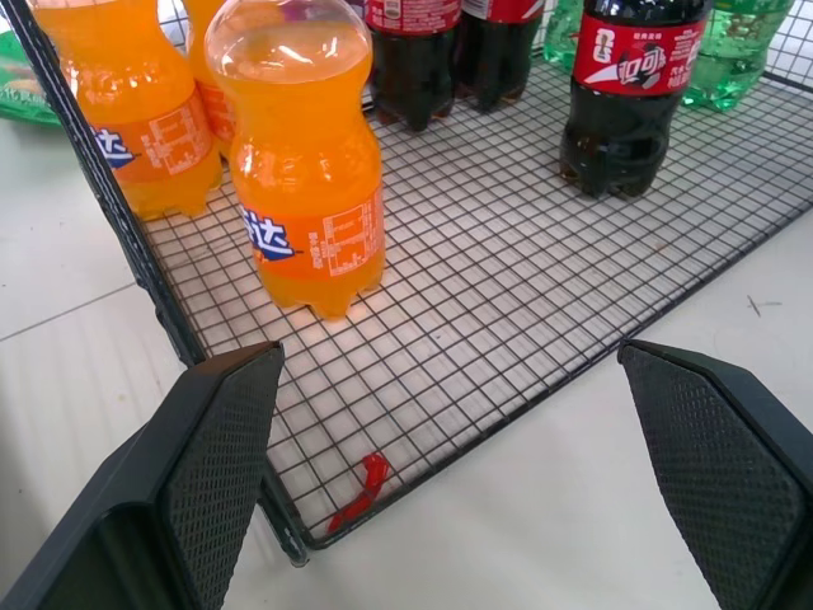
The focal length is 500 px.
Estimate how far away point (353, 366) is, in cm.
22.7
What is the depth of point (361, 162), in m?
0.194
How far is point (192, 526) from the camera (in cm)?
6.4
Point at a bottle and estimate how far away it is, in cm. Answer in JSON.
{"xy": [288, 60], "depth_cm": 16.1}
